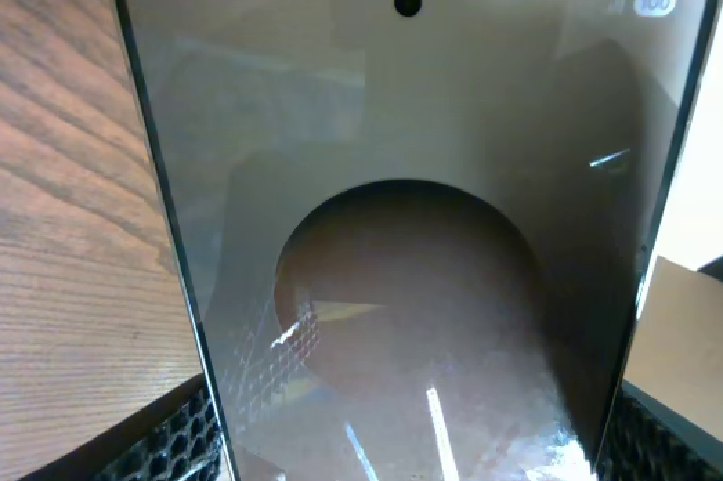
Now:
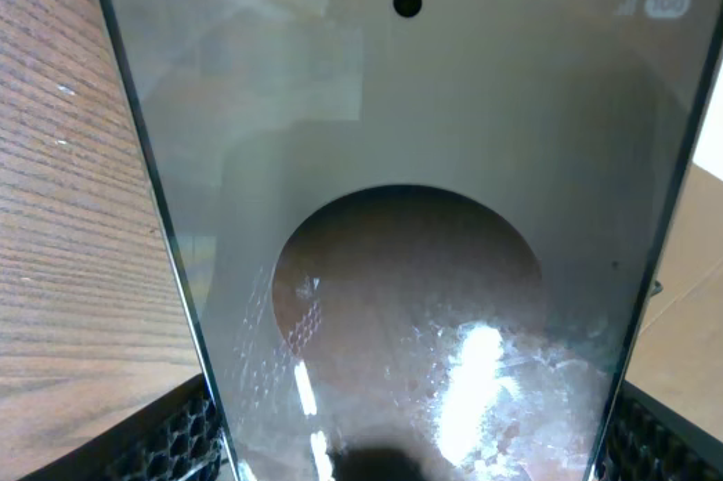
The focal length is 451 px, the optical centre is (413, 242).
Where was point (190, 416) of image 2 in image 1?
on the gripper
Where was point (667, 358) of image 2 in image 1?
hidden
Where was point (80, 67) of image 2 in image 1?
[177, 350]
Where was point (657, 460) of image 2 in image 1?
on the gripper
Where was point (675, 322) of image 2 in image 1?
hidden
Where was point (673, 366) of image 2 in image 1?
hidden
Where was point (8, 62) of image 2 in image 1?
[152, 362]
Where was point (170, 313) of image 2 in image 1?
hidden
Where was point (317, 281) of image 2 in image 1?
moved
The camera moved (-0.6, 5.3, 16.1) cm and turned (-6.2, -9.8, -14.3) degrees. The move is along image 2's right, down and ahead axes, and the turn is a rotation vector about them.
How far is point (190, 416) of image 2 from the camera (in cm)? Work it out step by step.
Match in image 1: it moves with the camera, so can't triangulate
Estimated depth ≈ 8.4 cm
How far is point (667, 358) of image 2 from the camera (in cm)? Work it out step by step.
Match in image 1: hidden, so can't triangulate
Estimated depth ≈ 73.2 cm
